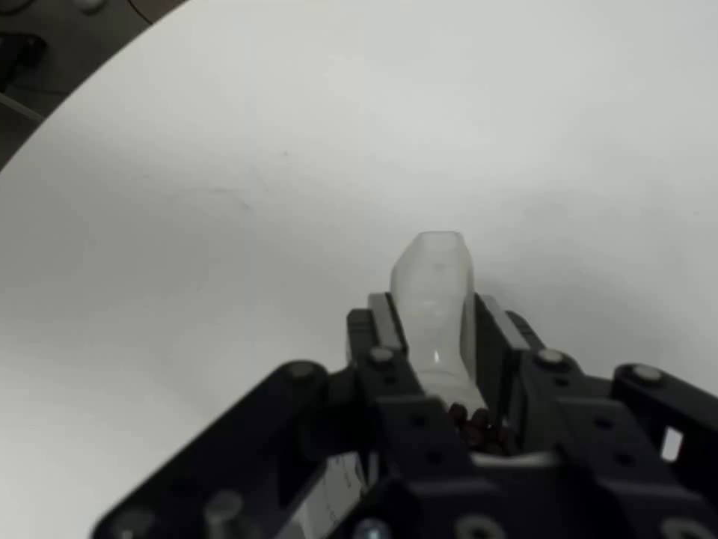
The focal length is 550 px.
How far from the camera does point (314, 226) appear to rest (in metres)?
0.31

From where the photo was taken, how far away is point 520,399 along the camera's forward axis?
0.14m

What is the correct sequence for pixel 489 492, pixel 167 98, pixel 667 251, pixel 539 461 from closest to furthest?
pixel 489 492
pixel 539 461
pixel 667 251
pixel 167 98

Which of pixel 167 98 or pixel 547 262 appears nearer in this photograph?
pixel 547 262

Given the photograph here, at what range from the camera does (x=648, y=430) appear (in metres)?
0.12

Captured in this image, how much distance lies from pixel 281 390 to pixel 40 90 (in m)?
1.59

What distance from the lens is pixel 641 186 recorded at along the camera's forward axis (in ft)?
0.92

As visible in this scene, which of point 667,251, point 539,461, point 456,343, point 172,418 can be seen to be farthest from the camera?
point 172,418

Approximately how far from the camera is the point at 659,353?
266mm

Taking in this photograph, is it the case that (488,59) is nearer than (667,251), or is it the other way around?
(667,251)

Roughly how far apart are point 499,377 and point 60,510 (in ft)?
0.94

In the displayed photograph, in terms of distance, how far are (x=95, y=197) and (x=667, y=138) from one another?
334 mm

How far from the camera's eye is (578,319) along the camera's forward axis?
27.6 cm

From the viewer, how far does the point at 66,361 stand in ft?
1.08

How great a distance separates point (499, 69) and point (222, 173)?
0.17 m

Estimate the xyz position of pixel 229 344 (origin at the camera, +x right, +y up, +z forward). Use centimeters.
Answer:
(-7.4, -4.3, 31.0)

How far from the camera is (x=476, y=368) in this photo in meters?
0.17

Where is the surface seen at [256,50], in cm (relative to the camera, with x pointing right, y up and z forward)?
(-6.4, 13.8, 34.2)

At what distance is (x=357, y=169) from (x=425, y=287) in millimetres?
148

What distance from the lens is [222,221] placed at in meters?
0.33

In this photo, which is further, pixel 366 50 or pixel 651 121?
pixel 366 50

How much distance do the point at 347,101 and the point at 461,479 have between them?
0.896ft

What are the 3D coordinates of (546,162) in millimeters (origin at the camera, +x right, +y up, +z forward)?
(97, 56, 293)
